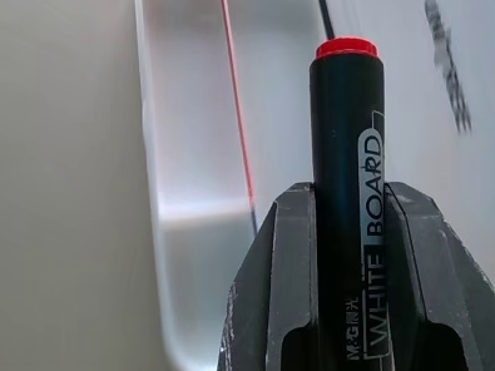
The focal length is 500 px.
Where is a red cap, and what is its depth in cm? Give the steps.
Location: (347, 45)
Edges: (318, 48), (374, 45)
Apparent size = √((374 - 318)² + (48 - 45)²) = 56 px
True size ≈ 1.3 cm
Depth = focal length × true size / apparent size = 500 × 1.3 / 56 = 11.6 cm
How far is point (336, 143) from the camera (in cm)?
10.9
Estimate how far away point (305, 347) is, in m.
0.076
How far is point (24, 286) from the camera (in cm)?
18.2
